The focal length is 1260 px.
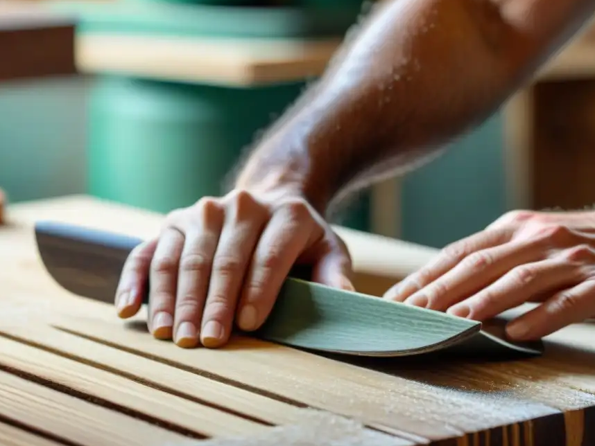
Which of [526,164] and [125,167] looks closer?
[125,167]

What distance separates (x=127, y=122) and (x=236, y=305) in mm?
1548

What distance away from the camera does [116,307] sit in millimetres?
1080

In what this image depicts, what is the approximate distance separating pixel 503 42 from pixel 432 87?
0.10m

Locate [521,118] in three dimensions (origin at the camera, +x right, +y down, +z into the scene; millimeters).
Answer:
(597, -280, 3367)

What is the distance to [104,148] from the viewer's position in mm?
2595

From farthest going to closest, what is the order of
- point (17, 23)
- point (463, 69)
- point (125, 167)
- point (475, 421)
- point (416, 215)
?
point (416, 215), point (125, 167), point (17, 23), point (463, 69), point (475, 421)

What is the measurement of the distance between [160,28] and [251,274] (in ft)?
5.28

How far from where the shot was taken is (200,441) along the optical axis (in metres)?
0.77

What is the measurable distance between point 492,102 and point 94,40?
1336mm

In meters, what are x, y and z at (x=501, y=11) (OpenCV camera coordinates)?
(0.23, -0.24, 1.43)

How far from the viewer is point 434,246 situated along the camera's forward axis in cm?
332

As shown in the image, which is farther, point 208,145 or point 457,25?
point 208,145

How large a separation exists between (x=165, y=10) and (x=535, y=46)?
130 cm

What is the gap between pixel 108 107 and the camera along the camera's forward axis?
8.45ft

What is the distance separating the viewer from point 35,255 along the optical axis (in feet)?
4.27

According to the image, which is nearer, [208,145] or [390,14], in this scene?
[390,14]

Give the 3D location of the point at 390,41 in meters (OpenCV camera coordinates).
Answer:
(0.11, -0.20, 1.43)

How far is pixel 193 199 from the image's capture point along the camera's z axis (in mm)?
2468

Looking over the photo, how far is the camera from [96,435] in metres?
0.78

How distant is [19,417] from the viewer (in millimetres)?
810

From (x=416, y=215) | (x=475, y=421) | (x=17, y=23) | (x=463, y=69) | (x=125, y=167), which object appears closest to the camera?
(x=475, y=421)

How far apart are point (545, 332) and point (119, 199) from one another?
1.71 metres
